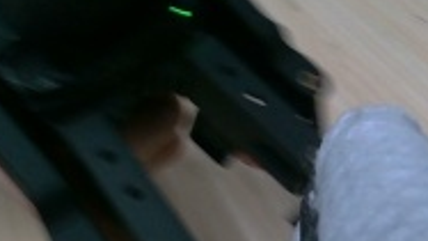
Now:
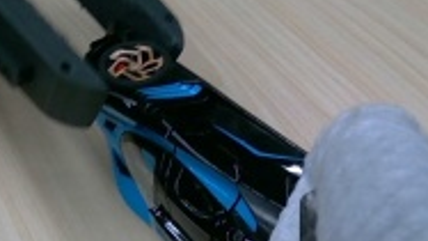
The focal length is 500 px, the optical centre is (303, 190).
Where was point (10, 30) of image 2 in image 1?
moved
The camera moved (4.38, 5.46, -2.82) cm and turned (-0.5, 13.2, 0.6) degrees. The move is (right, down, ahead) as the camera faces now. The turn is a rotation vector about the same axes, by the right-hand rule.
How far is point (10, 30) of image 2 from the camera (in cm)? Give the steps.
Match in image 1: it moved, so can't triangulate
Depth ~ 13.4 cm
